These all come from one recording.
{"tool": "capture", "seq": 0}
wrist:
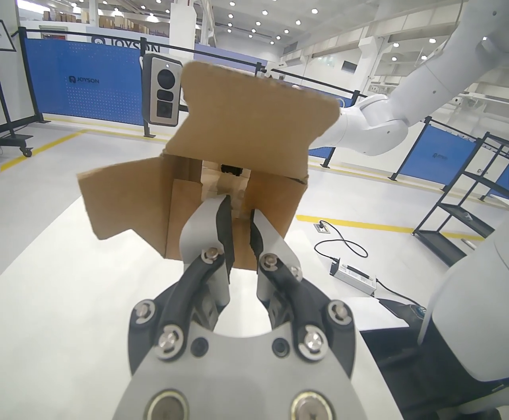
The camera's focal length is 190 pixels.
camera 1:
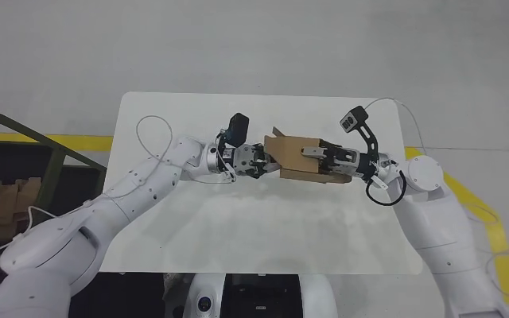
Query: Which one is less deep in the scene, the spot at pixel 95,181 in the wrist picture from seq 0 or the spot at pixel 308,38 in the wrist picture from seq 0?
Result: spot at pixel 95,181 in the wrist picture from seq 0
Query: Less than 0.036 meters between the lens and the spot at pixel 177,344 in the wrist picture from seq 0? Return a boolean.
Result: False
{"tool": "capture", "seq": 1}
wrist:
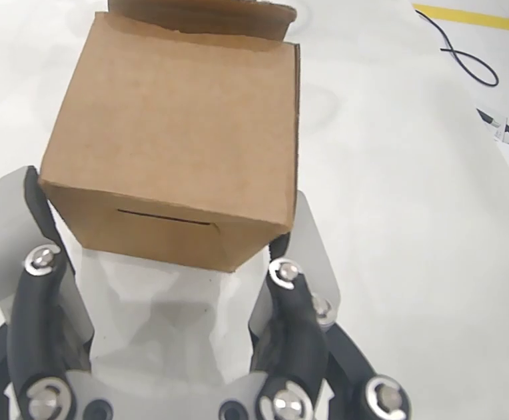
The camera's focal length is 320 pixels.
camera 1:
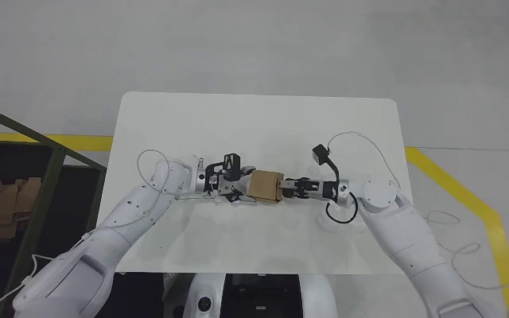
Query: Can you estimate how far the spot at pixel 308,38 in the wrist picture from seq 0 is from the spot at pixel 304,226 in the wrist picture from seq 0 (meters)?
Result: 5.87
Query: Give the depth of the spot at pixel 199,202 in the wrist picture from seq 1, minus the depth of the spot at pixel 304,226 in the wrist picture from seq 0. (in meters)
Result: -1.62
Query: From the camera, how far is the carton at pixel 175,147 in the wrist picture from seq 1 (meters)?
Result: 0.10
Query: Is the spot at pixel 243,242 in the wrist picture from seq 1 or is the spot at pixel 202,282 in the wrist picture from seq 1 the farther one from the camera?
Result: spot at pixel 202,282 in the wrist picture from seq 1
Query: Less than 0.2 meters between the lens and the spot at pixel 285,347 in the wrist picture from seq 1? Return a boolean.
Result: True
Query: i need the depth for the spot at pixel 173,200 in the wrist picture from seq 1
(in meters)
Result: 0.09
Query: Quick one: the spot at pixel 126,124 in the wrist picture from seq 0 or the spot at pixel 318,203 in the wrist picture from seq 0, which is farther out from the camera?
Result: spot at pixel 126,124 in the wrist picture from seq 0
